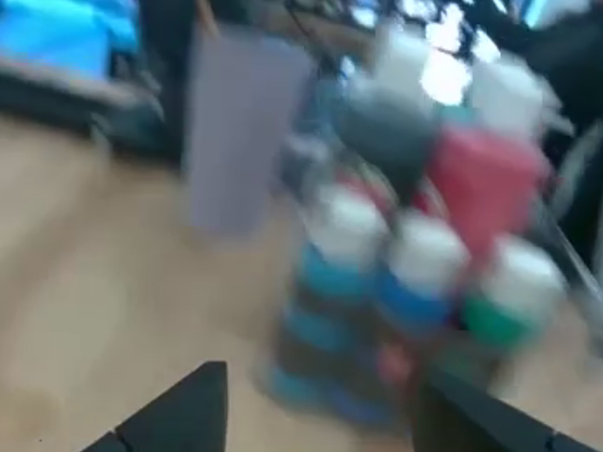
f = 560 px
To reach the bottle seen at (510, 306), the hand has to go right.
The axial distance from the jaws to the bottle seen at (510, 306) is 0.125 m.
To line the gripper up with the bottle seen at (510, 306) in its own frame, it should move 0.092 m to the right and 0.034 m down.
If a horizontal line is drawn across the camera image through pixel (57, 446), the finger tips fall above it.
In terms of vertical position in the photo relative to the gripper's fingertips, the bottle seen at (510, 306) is further up.
